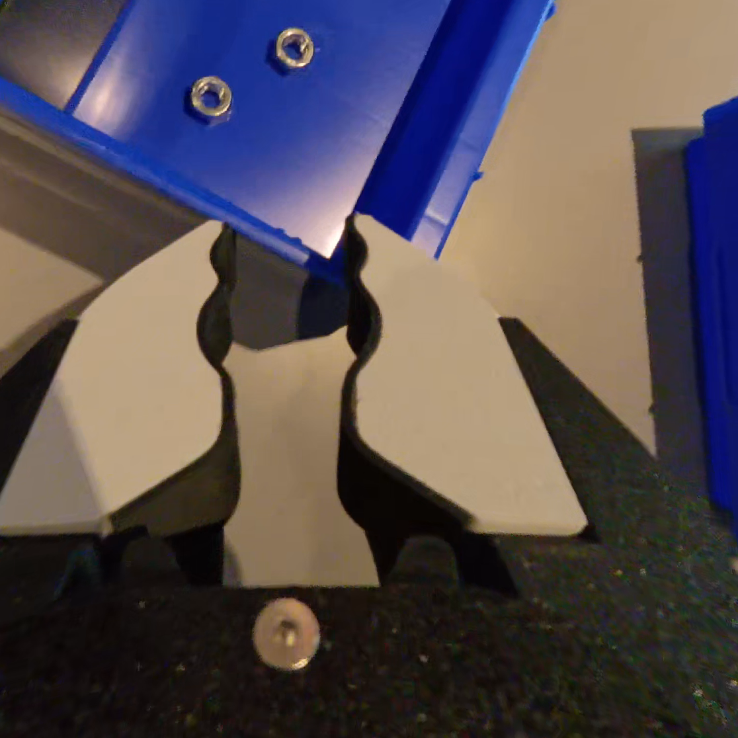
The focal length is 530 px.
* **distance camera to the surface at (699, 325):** 300 mm.
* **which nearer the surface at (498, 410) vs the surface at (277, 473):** The surface at (498, 410).
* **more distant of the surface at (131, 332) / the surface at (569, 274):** The surface at (569, 274).
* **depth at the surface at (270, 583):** 241 mm.
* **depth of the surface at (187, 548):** 225 mm.
